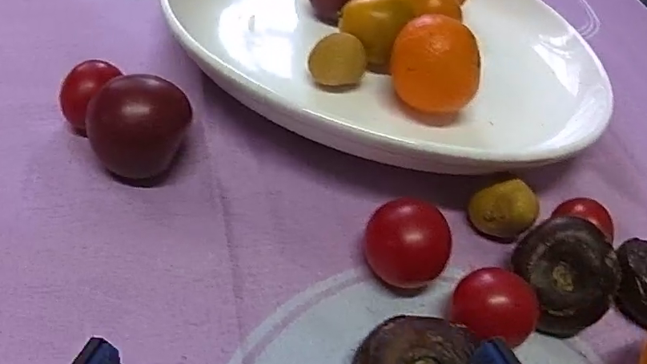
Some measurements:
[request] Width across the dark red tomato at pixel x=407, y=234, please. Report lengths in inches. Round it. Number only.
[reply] 1
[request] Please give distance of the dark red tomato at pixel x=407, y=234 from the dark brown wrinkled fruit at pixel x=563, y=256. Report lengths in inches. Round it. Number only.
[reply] 2
